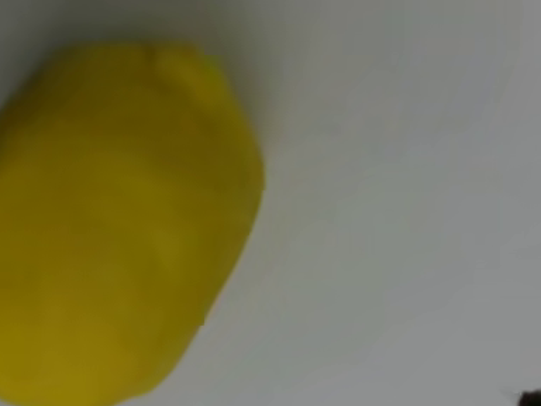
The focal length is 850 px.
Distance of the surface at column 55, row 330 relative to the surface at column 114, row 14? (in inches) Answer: 3.5 inches
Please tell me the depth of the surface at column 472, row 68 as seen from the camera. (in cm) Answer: 20.3 centimeters
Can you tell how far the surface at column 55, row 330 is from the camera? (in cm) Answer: 14.9 centimeters
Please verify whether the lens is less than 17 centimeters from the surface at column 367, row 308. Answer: no
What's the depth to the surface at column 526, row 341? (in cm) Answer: 22.9 centimeters
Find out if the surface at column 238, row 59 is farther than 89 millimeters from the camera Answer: yes
